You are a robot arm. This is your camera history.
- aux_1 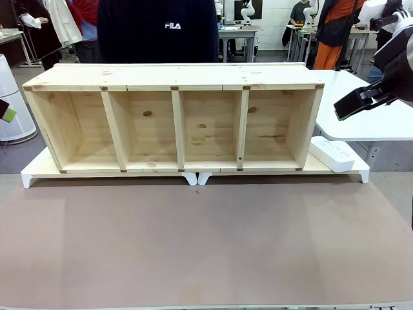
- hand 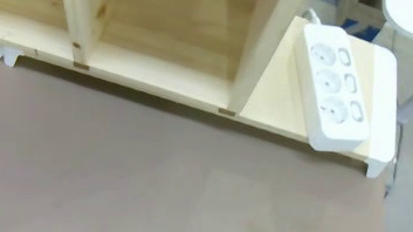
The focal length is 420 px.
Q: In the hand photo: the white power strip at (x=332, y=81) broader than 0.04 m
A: Yes.
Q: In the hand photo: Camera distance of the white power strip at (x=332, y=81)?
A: Estimated at 0.539 m.
